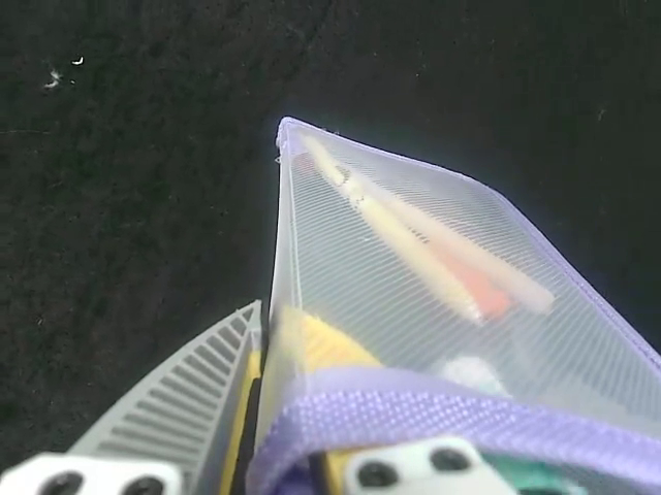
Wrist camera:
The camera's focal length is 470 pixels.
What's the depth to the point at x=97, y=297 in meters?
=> 0.249
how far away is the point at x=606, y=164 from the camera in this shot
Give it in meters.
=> 0.300
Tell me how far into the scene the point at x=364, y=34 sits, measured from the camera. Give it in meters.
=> 0.269
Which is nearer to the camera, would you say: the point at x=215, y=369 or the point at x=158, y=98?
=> point at x=215, y=369
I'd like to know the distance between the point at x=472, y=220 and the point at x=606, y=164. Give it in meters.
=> 0.115
